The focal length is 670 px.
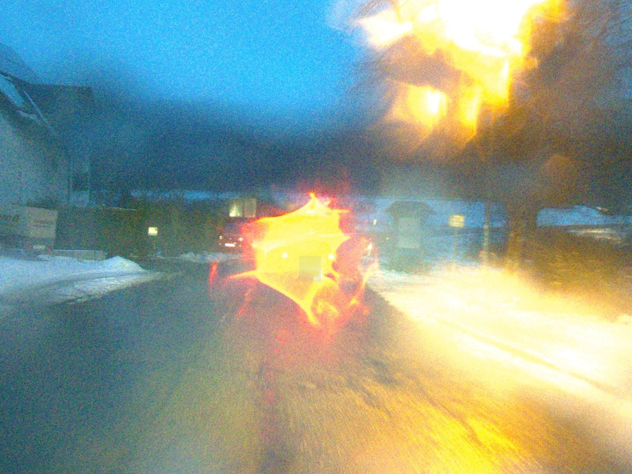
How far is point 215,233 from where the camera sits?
38.3 meters

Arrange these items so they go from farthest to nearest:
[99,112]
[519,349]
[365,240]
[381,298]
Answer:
[365,240] → [99,112] → [381,298] → [519,349]

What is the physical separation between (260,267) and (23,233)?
8.01 metres

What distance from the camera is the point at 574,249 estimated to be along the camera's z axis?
14432mm

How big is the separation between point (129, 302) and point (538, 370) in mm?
22648

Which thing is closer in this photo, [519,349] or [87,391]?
[87,391]

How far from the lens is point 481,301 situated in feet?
46.5

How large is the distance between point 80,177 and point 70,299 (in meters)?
23.0

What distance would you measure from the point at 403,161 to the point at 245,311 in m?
9.08

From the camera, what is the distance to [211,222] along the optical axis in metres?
36.7

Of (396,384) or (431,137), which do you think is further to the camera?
(431,137)

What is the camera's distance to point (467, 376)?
756cm

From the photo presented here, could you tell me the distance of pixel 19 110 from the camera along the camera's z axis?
31.8 m

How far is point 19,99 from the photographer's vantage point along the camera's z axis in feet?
105

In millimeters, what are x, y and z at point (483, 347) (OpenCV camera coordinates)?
(2394, 1505, 9488)

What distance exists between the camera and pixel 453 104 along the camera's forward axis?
18595 millimetres

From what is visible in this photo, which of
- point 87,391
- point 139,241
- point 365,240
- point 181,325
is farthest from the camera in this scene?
point 365,240

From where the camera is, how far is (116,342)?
31.6 ft

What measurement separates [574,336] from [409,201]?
61.3 ft

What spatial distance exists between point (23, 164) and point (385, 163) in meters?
20.1

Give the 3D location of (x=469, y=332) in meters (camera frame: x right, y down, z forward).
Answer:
(2.41, 1.43, 10.47)

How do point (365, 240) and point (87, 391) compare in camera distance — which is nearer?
point (87, 391)

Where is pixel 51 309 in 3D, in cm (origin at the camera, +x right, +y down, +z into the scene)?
(-531, 139, 1373)
